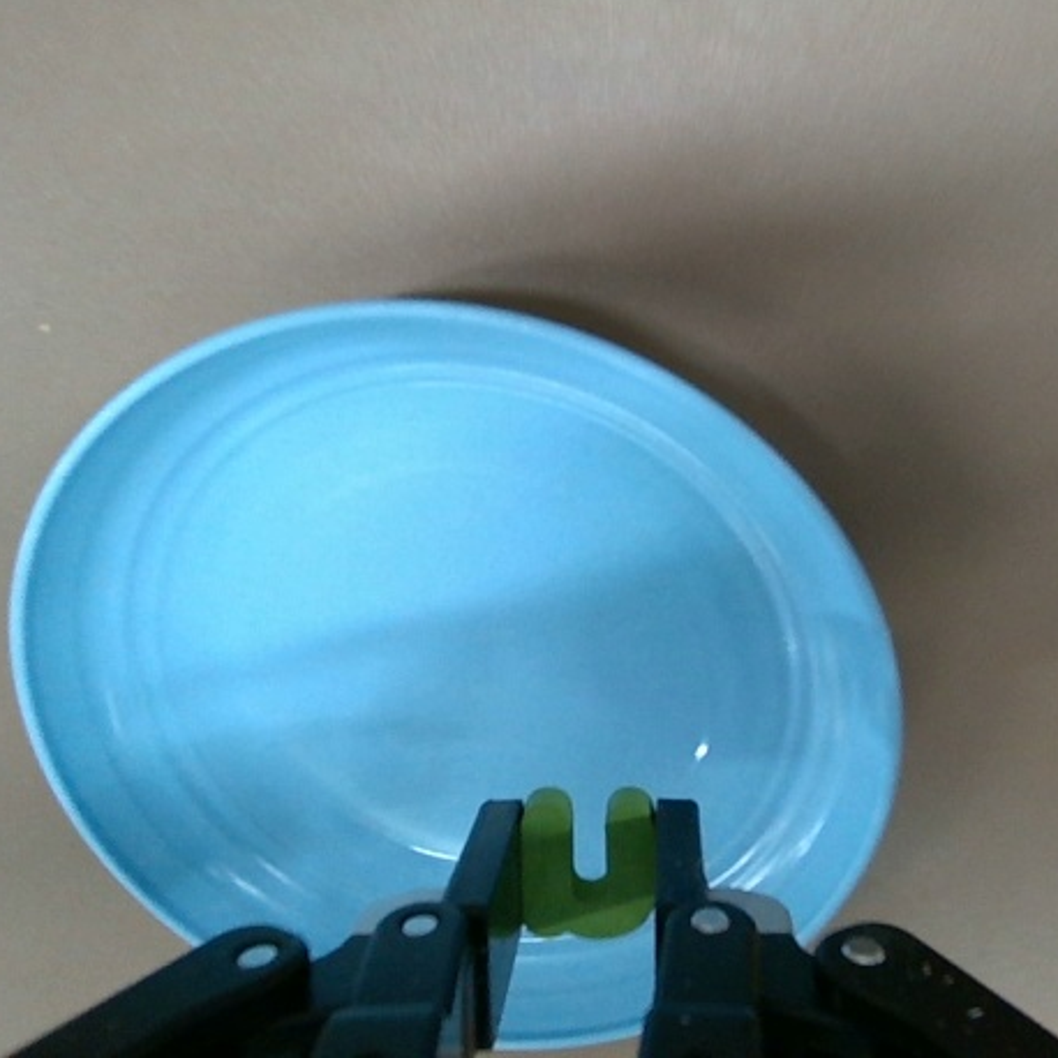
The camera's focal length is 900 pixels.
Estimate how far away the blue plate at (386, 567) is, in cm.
19.1
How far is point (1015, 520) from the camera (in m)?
0.20
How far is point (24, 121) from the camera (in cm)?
17.6
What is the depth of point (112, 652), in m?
0.21
